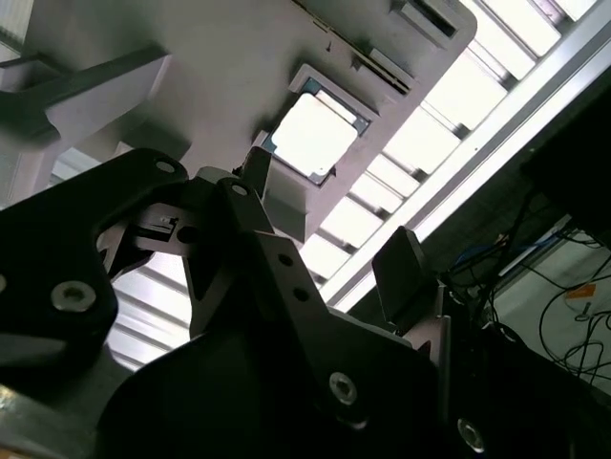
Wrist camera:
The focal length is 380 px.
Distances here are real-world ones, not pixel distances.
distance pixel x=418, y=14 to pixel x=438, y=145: 9cm
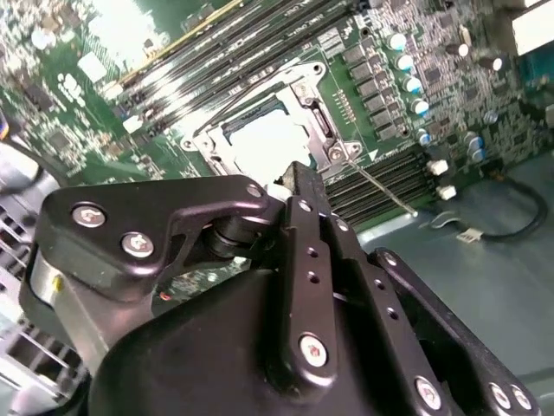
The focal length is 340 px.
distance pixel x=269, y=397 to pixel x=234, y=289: 3cm
